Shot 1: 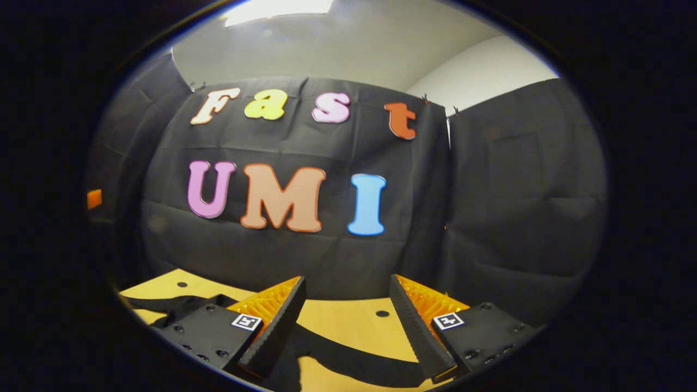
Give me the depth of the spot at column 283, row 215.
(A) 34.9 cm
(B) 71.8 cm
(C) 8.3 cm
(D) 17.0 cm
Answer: B
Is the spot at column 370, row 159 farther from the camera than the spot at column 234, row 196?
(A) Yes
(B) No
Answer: A
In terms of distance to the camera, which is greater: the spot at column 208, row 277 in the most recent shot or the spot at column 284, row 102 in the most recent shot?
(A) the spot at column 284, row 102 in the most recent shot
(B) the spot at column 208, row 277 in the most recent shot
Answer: A
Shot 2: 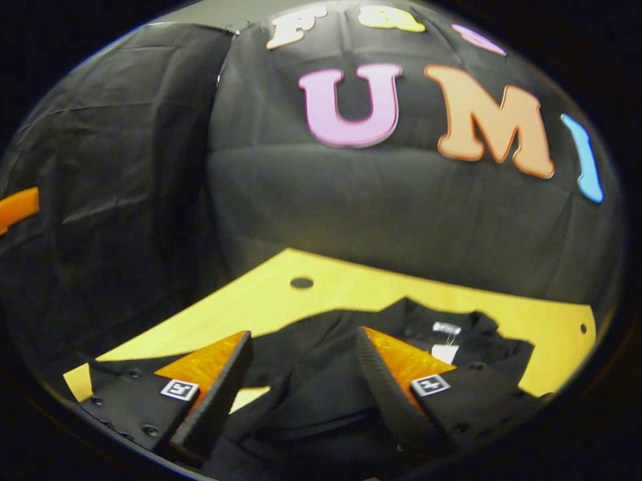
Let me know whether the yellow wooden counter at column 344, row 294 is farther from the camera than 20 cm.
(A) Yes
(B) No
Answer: A
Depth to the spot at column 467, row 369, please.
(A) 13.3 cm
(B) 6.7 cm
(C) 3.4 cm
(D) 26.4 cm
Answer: B
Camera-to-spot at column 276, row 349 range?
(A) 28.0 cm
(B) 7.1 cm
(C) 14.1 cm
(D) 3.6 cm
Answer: A
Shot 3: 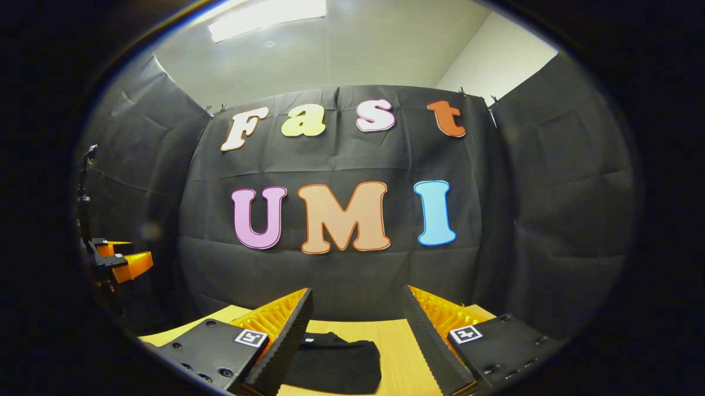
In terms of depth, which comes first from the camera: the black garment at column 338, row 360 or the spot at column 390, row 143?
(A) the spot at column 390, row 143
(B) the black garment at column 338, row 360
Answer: B
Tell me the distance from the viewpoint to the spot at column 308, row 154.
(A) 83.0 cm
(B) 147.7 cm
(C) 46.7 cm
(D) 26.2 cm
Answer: A
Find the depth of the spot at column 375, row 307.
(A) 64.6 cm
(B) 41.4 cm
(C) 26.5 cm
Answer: A
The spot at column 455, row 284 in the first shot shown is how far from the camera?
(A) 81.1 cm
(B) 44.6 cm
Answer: A
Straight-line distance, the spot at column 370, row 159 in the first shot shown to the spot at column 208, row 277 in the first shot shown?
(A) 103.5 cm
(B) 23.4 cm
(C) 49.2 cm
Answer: A
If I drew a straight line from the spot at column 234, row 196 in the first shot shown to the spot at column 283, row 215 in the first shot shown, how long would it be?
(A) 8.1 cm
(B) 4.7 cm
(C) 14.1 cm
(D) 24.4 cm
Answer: D
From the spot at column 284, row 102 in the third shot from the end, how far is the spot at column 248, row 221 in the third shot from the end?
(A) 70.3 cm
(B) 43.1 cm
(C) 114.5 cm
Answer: A
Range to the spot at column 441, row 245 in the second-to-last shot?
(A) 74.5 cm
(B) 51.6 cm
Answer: B
